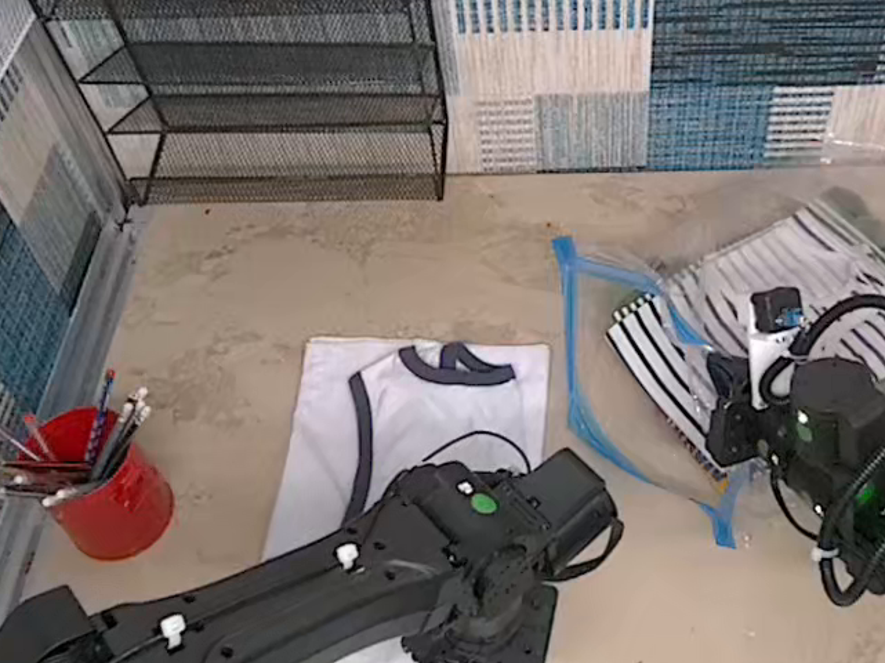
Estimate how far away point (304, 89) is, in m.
1.155
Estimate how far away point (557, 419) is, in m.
1.024
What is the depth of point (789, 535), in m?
0.942
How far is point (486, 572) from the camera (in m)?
0.585
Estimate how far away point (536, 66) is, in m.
1.151
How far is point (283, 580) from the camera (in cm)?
50.8
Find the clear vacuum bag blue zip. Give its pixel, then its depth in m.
(795, 346), 0.785 m
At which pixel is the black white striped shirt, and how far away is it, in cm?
(838, 290), 107.7 cm
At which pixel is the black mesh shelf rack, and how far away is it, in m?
(222, 43), 1.119 m
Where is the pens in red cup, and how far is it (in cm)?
(90, 471), 90.2 cm
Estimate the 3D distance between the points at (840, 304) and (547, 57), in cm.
51.0
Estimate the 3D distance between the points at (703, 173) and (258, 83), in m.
0.526
